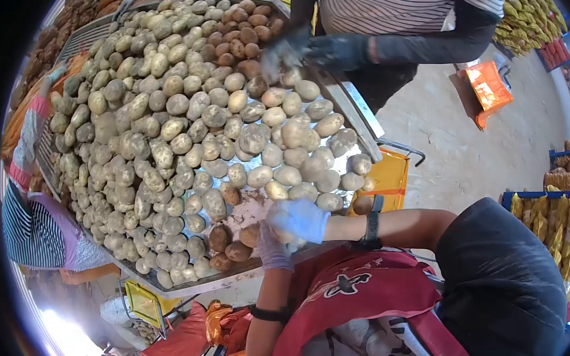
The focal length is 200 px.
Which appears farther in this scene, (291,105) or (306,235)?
(291,105)

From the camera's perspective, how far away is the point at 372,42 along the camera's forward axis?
1.039ft

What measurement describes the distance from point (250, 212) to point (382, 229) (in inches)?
13.01

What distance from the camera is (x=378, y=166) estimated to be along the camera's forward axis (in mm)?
727

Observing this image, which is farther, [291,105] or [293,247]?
[291,105]

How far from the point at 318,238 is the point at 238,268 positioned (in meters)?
0.267

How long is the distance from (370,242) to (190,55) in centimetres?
62.5

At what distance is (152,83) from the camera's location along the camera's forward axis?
378 mm

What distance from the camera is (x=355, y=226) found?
1.074ft

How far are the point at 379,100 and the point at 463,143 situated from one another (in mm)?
1436

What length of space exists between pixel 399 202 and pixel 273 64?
508 millimetres

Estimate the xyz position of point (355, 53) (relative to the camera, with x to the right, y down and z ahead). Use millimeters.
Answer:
(136, -256, 337)

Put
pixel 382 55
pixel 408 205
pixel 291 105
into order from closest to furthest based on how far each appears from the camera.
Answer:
pixel 382 55
pixel 291 105
pixel 408 205

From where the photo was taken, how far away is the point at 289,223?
1.090 feet

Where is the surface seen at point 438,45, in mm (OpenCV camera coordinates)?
(270, -248, 228)

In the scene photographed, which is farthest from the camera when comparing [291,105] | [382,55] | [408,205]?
[408,205]

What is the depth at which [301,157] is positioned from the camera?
1.522ft

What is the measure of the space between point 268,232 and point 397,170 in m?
0.567

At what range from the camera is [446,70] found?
1326mm

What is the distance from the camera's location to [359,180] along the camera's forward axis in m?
0.463

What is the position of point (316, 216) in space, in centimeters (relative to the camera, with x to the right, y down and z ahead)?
(5.4, 6.7, 34.4)

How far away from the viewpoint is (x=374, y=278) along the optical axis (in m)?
0.219
